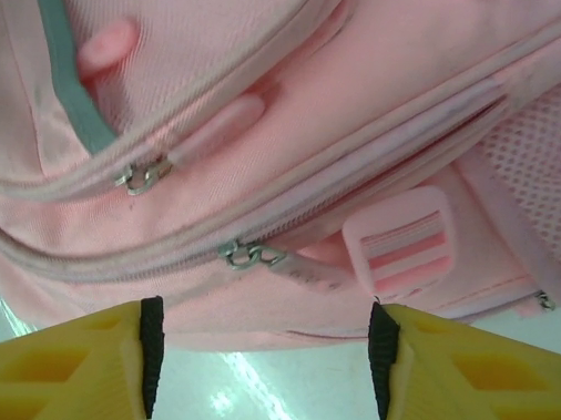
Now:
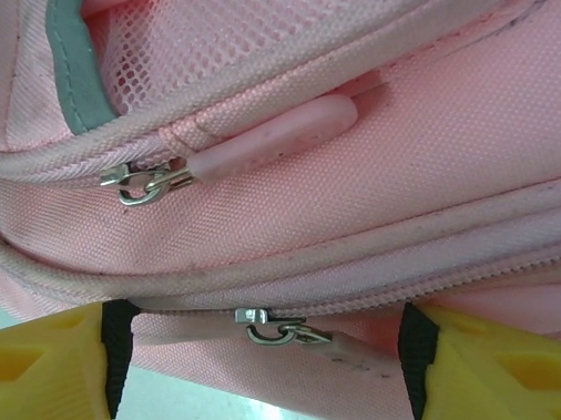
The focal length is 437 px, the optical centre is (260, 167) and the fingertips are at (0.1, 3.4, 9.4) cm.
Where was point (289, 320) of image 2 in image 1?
[252, 244]
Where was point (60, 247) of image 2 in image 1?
[88, 244]
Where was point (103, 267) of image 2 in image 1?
[122, 247]
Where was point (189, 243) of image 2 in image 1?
[179, 214]
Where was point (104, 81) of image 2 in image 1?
[104, 118]
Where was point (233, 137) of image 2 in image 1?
[192, 134]
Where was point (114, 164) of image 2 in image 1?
[122, 167]
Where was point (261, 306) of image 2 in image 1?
[232, 239]
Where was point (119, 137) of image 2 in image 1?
[122, 148]
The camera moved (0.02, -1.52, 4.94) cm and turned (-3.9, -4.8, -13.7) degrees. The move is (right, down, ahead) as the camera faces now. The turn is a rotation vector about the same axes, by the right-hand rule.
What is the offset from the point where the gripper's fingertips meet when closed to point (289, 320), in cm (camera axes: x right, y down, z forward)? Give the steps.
In image 1: (252, 244)
Lens distortion: small
Corrected for the turn = (252, 244) rotated by (3.9, 4.8, 13.7) degrees = (274, 214)
Shift in y = 214 - 320 = -106 px
Pixels from centre = 214 - 167 = 47 px
Depth = (focal length * move down - pixels from centre * move ahead) / shift = (437 * (-1.52) - 47 * 4.94) / (-106) = (-664.24 - 232.18) / (-106) = -896.42 / (-106) = 8.5 cm
Right of the camera = (x - centre x) * depth / focal length = (289 - 260) * 8.5 / 437 = 0.6 cm
Down from the camera = (y - centre y) * depth / focal length = (320 - 167) * 8.5 / 437 = 3.0 cm
From the fingertips = (right, down, depth) - fingertips = (0.6, 3.0, 8.5) - (0.1, 3.4, 9.4) = (0.5, -0.4, -0.9) cm
Would closing now pinch that exact spot? yes
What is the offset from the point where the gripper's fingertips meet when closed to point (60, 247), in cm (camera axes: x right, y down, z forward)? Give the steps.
In image 1: (88, 244)
Lens distortion: small
Corrected for the turn = (88, 244) rotated by (3.9, 4.8, 13.7) degrees = (120, 175)
Shift in y = 175 - 247 = -72 px
Pixels from centre = 175 - 167 = 8 px
Depth = (focal length * move down - pixels from centre * move ahead) / shift = (437 * (-1.52) - 8 * 4.94) / (-72) = (-664.24 - 39.52) / (-72) = -703.76 / (-72) = 9.8 cm
Right of the camera = (x - centre x) * depth / focal length = (60 - 260) * 9.8 / 437 = -4.5 cm
Down from the camera = (y - centre y) * depth / focal length = (247 - 167) * 9.8 / 437 = 1.8 cm
From the fingertips = (right, down, depth) - fingertips = (-4.5, 1.8, 9.8) - (0.1, 3.4, 9.4) = (-4.6, -1.6, 0.4) cm
Would closing now pinch that exact spot? maybe
